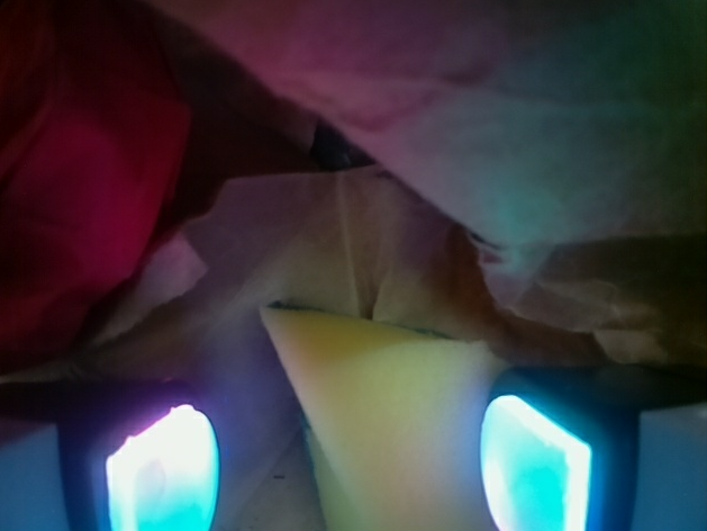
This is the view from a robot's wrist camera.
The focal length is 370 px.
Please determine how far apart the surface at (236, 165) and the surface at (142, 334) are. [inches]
about 1.5 inches

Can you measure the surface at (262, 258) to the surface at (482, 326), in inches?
about 2.1 inches

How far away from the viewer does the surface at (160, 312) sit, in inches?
about 2.8 inches

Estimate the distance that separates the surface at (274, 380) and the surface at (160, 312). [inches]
about 1.1 inches

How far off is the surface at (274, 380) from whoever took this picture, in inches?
about 3.1 inches

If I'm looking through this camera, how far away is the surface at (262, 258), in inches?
about 3.1 inches

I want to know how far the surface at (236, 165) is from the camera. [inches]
about 3.0 inches

